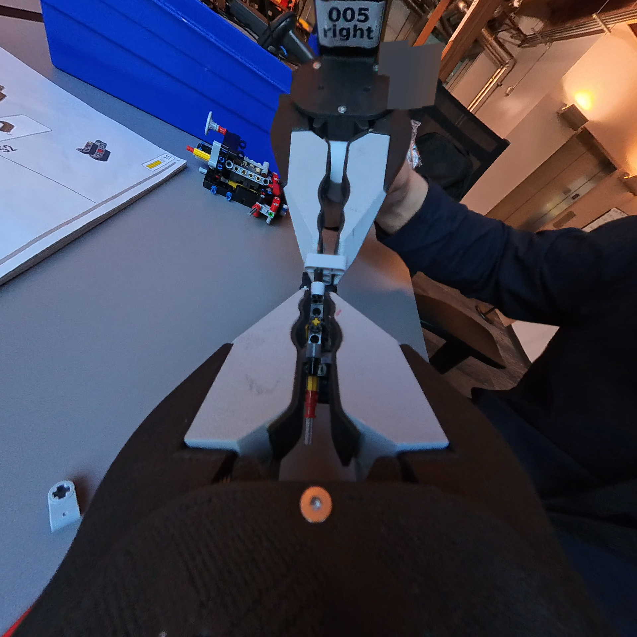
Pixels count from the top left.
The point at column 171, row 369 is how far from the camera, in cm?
15.8 centimetres
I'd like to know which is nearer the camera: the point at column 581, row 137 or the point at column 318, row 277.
the point at column 318, row 277
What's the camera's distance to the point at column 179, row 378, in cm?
15.8 centimetres
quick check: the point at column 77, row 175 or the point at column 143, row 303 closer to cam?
the point at column 143, row 303
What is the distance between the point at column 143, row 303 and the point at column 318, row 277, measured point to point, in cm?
11.9 centimetres
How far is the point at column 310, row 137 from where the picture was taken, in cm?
17.3 centimetres
